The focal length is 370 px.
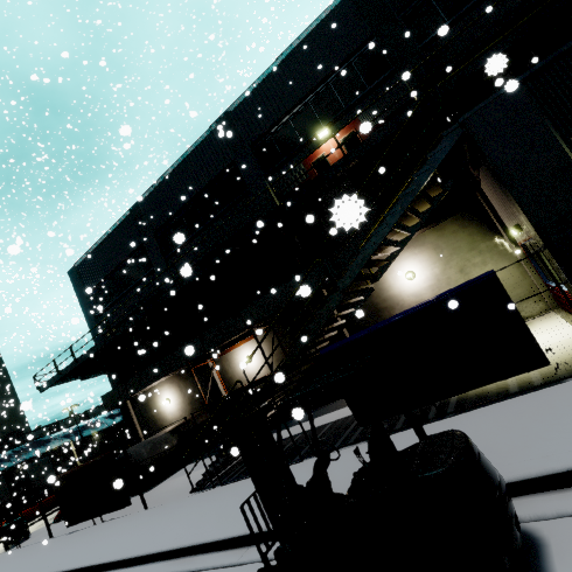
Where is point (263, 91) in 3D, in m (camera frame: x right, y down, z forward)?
(-1.19, -9.47, 18.43)

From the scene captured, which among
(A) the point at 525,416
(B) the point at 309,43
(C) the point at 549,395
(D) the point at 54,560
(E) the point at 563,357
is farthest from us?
(B) the point at 309,43

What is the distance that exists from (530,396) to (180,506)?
8892 mm

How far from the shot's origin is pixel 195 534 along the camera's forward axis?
7194mm

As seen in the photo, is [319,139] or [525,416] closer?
[525,416]

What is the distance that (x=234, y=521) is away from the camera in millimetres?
7037

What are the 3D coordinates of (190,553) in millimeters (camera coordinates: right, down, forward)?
(-1823, 5081, 6829)

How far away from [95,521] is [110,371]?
38.5 feet

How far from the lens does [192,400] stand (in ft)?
71.2

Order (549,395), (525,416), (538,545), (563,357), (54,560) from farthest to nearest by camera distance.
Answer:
1. (54,560)
2. (563,357)
3. (549,395)
4. (525,416)
5. (538,545)

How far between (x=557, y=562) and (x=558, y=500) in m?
0.83

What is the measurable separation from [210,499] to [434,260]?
38.7 ft

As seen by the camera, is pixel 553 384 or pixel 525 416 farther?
pixel 553 384

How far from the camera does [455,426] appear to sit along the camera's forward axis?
679 centimetres

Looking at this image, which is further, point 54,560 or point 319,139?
point 319,139

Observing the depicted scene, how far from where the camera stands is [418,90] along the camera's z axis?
597 inches

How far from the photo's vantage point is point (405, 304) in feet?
52.5

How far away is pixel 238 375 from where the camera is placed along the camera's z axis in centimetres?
2004

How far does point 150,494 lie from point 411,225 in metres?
14.2

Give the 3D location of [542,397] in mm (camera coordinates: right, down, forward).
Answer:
(4122, 1816, 6397)

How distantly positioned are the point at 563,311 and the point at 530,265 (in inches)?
74.6

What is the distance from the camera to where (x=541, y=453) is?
474cm

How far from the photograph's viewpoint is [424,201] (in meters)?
9.73
